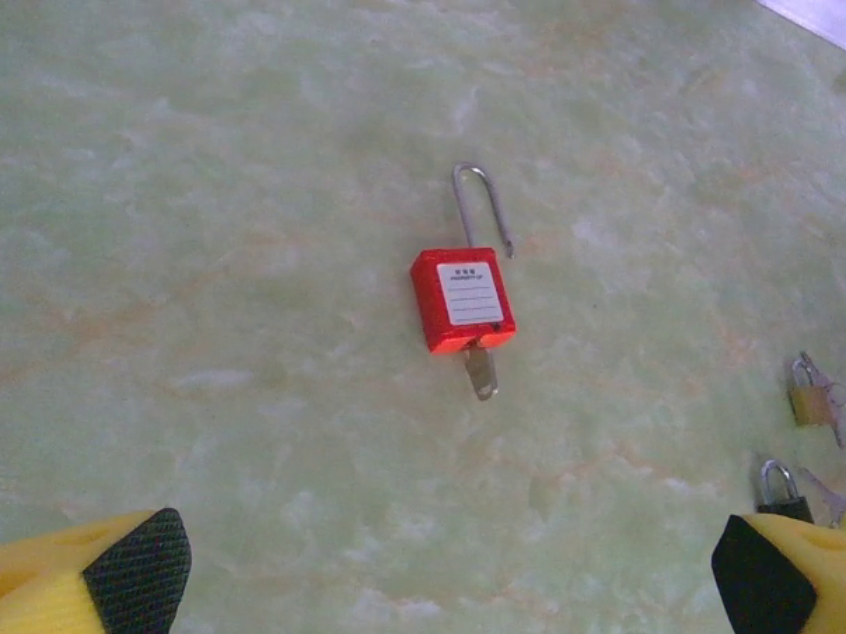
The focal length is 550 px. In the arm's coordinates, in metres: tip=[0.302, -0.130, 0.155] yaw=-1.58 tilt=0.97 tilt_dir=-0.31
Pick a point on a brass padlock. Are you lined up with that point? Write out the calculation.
Brass padlock: pixel (813, 409)
Where the gripper would land if it went straight down: (312, 538)
Error right in the image ≈ 0.294 m
Error up in the image ≈ 0.083 m
Image right, in the arm's axes = (cos(yaw), sin(yaw)) = (cos(-1.58), sin(-1.58)) = (-0.009, -1.000)
Image up, in the arm's axes = (-sin(yaw), cos(yaw)) = (1.000, -0.009)
Move = error right · image right + error up · image up = 0.294 · (-0.009, -1.000) + 0.083 · (1.000, -0.009) = (0.080, -0.295) m
Goal = tip + move = (0.302, -0.130) + (0.080, -0.295) = (0.382, -0.425) m
Length of the move = √(0.080² + (-0.295)²) = 0.306 m
Lined up (within 0.02 m)? 0.306 ≥ 0.02, so no
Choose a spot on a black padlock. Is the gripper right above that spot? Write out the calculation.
Black padlock: pixel (797, 503)
Where the gripper would land if it went straight down: (312, 538)
Error right in the image ≈ 0.261 m
Error up in the image ≈ 0.025 m
Image right, in the arm's axes = (cos(yaw), sin(yaw)) = (cos(-1.58), sin(-1.58)) = (-0.009, -1.000)
Image up, in the arm's axes = (-sin(yaw), cos(yaw)) = (1.000, -0.009)
Move = error right · image right + error up · image up = 0.261 · (-0.009, -1.000) + 0.025 · (1.000, -0.009) = (0.023, -0.261) m
Goal = tip + move = (0.302, -0.130) + (0.023, -0.261) = (0.325, -0.391) m
Length of the move = √(0.023² + (-0.261)²) = 0.262 m
Lined up (within 0.02 m)? 0.262 ≥ 0.02, so no
